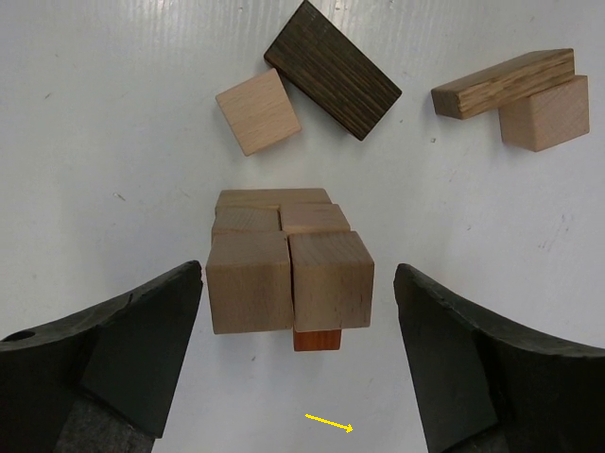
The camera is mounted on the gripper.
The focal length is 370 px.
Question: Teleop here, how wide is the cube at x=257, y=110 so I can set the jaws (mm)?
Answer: 29 mm

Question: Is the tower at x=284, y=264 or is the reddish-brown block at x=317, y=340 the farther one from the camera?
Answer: The reddish-brown block

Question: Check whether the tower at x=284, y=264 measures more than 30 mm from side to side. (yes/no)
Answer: Yes

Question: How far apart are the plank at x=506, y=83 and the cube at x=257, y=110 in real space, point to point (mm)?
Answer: 119 mm

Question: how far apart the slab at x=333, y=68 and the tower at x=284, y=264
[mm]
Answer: 93 mm

